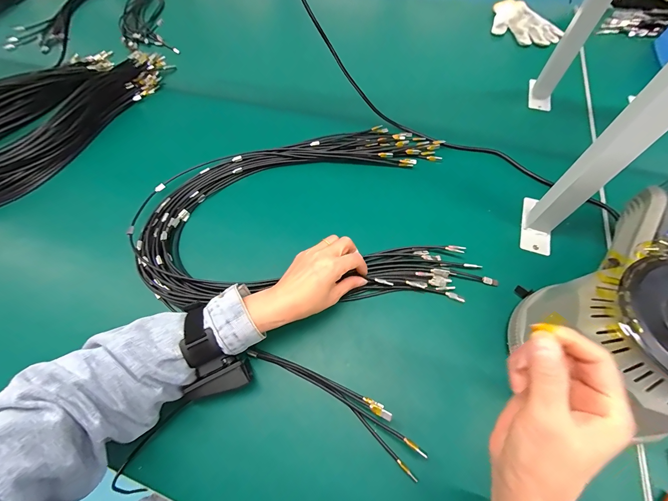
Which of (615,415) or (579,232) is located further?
(579,232)

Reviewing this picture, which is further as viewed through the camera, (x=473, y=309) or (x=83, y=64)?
(x=83, y=64)

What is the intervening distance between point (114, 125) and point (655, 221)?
936 millimetres

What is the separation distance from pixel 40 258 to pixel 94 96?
1.197 feet

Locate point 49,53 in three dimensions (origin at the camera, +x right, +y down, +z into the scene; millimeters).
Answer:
(-825, -572, 815)

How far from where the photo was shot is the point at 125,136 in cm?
64.5

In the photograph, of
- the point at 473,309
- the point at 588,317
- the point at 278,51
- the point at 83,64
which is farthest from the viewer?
the point at 278,51

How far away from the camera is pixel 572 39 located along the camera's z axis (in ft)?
1.56

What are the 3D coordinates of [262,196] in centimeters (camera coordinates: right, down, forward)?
(-13.9, -10.4, 54.2)

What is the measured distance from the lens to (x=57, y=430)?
22.5 cm

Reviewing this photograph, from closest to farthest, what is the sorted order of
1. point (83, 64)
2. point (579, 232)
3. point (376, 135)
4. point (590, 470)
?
point (590, 470), point (579, 232), point (376, 135), point (83, 64)

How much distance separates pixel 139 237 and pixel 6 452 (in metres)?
0.30

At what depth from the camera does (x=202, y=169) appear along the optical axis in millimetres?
516

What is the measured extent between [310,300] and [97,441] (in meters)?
0.23

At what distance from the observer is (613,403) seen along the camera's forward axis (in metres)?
0.17

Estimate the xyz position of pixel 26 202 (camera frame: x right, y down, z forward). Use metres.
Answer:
(-0.589, -0.092, 0.538)

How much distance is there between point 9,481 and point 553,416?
0.36 metres

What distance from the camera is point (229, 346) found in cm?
30.2

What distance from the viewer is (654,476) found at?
0.923 feet

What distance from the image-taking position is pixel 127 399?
0.27 meters

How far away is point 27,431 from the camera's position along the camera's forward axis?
0.22 m

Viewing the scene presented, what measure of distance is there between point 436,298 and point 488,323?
0.220 ft

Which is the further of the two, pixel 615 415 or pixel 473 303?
pixel 473 303
